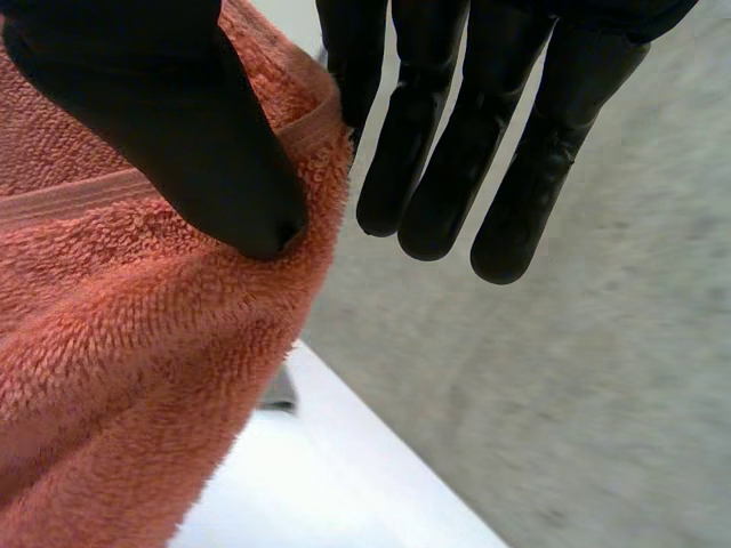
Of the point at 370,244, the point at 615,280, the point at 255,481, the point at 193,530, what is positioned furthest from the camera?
the point at 370,244

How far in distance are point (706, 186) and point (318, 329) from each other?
1.973 feet

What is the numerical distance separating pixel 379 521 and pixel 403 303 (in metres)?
0.327

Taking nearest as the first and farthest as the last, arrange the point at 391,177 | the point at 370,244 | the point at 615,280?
the point at 391,177 < the point at 615,280 < the point at 370,244

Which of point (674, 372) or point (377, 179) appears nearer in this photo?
point (377, 179)

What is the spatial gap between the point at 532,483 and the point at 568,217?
35.3cm

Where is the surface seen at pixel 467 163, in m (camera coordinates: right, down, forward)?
(0.029, -0.029, 0.123)

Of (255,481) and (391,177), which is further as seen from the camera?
(255,481)

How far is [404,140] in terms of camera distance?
134mm

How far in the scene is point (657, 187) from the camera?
21.55 inches

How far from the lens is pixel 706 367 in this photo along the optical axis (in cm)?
49.7

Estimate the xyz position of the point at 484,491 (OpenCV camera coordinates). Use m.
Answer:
(0.169, 0.303, 0.613)

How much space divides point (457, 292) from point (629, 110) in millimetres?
331

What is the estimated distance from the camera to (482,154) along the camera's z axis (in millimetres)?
124

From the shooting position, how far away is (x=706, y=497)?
0.482 metres

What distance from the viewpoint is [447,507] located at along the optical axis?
0.587 m

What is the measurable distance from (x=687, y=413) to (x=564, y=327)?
0.518ft

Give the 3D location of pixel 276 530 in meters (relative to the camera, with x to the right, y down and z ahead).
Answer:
(-0.077, 0.236, 0.406)

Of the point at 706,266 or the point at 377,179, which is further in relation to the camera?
the point at 706,266

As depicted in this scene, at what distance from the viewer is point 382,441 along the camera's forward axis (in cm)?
65.4

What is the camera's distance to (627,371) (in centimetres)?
53.9

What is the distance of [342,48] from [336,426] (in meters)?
0.566

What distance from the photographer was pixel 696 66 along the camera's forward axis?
0.542 m
